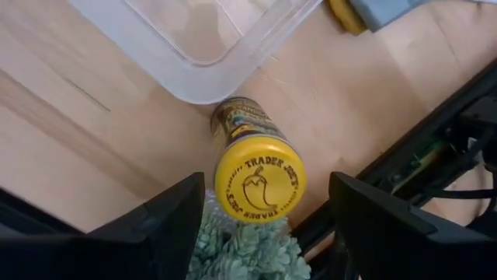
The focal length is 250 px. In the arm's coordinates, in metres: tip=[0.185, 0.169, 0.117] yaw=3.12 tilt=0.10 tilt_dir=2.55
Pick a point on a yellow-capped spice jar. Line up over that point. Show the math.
Yellow-capped spice jar: at (256, 175)
Spot straight below the gripper: (265, 162)
Offset right in the picture ≈ -0.004 m
Offset up in the picture ≈ -0.006 m
Picture right, in the arm's axes = (cos(yaw), sin(yaw)) = (cos(3.12), sin(3.12)) = (-1.000, 0.022)
Picture up, in the arm's axes = (-sin(yaw), cos(yaw)) = (-0.022, -1.000)
Move = offset right × picture right + offset up × picture up = -0.004 × (-1.000, 0.022) + (-0.006) × (-0.022, -1.000) = (0.004, 0.006) m
Goal = tip + move = (0.185, 0.169) + (0.004, 0.006) = (0.189, 0.175) m
Length of the move = √(0.004² + 0.006²) = 0.007 m
Lined up before moving (within 0.02 m)? 0.007 < 0.02, so yes
